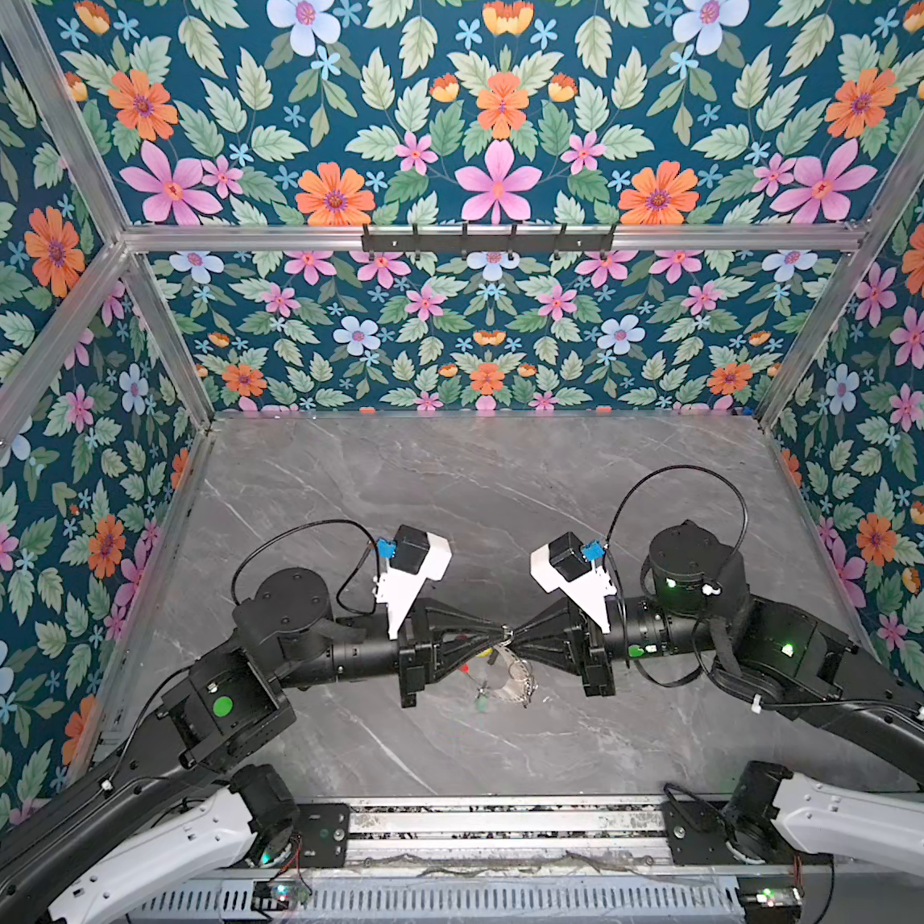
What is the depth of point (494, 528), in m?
1.06
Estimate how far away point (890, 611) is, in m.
0.94
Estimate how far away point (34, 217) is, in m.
0.79
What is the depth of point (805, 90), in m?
0.80
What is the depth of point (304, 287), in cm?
104.0
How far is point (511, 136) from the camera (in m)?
0.84
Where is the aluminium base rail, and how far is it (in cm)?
(578, 860), 74.3 cm
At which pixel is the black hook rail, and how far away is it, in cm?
(462, 240), 93.9 cm
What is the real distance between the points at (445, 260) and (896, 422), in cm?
76.2
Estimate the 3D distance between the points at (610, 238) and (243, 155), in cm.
56.7
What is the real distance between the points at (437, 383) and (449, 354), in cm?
7.5
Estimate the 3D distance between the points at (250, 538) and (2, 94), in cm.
69.7
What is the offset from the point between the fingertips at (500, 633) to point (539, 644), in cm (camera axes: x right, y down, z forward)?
4.1, 2.1, 3.4
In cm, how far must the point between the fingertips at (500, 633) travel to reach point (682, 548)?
18.3
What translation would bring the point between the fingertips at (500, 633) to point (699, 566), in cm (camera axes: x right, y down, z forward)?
15.4, -7.6, -8.1
